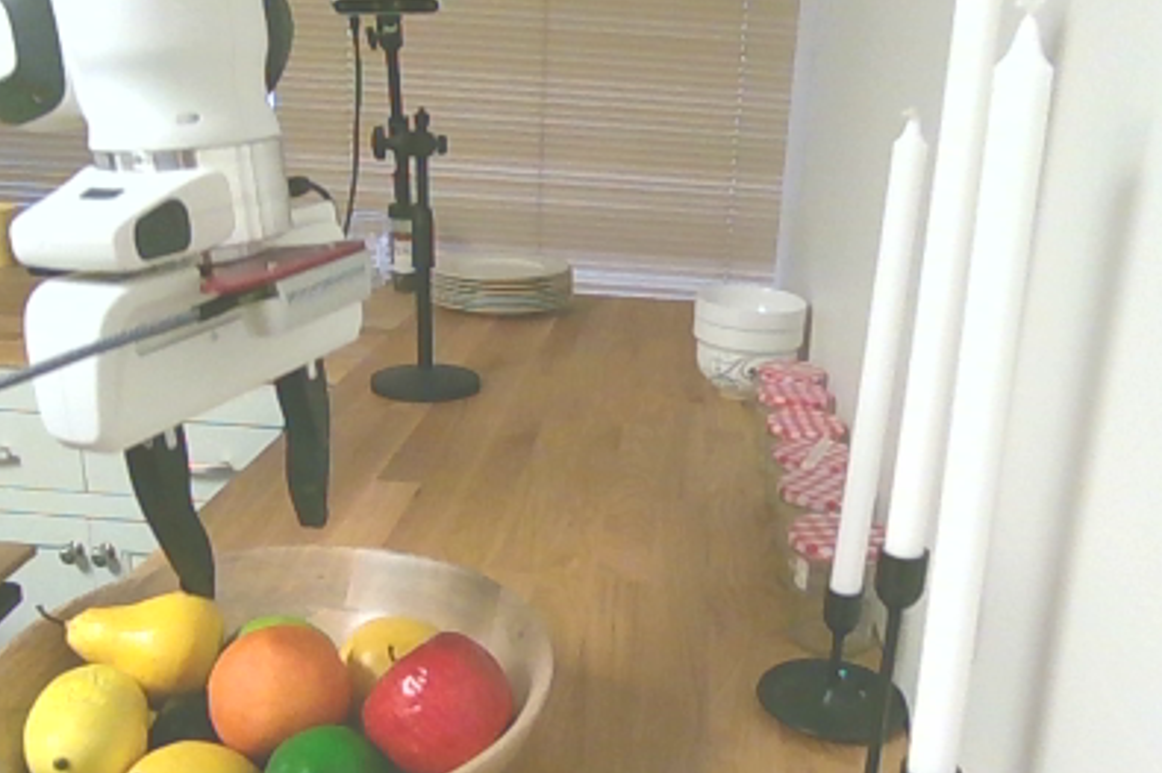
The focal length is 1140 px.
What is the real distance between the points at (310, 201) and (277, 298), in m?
0.068
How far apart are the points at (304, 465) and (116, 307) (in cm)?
17.1
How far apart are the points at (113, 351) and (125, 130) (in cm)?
9.8
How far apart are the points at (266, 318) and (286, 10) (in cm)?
18.0
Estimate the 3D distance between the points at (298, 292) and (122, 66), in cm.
14.4
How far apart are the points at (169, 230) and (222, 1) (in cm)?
10.2
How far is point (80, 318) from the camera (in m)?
0.477
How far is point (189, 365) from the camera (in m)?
0.535
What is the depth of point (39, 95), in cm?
52.4
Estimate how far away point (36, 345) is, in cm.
49.0
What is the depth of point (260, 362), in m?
0.578
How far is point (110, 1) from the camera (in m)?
0.481
